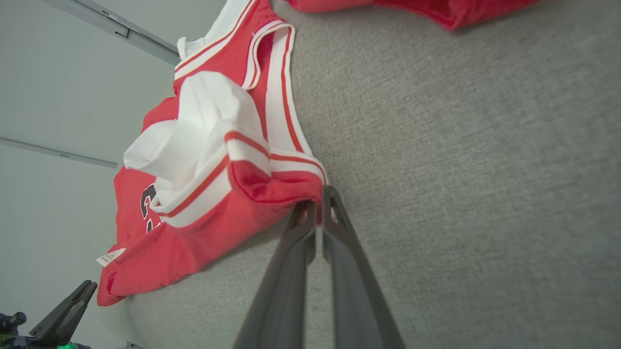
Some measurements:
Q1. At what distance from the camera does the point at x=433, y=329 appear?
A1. I'd say 4 inches.

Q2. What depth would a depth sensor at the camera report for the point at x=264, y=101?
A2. I'd say 7 inches.

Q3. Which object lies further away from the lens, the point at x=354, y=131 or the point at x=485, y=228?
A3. the point at x=354, y=131

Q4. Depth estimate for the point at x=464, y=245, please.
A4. That's 3 inches.

